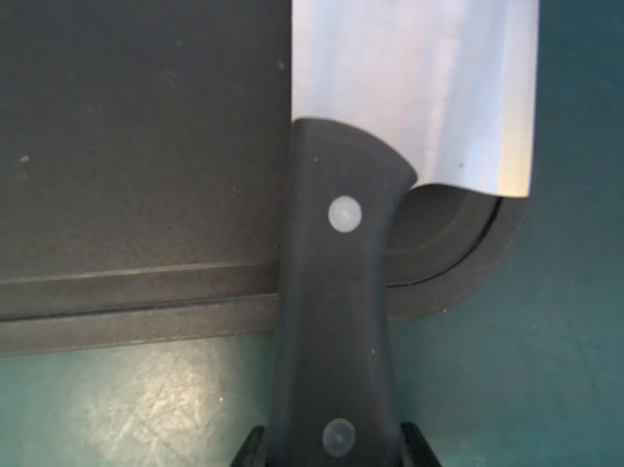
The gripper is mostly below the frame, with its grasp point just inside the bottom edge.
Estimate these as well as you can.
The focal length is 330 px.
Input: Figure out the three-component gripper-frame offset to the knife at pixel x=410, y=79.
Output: Move 0.020 m to the right, 0.092 m up and 0.041 m forward.
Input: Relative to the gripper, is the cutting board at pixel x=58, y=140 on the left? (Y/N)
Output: Y
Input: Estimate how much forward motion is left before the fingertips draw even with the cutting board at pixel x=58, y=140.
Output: Approximately 0.035 m.
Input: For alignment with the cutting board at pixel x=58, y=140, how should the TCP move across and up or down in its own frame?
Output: The in-plane displacement from the gripper axis to the cutting board at pixel x=58, y=140 amounts to 0.078 m to the left and 0.078 m up.
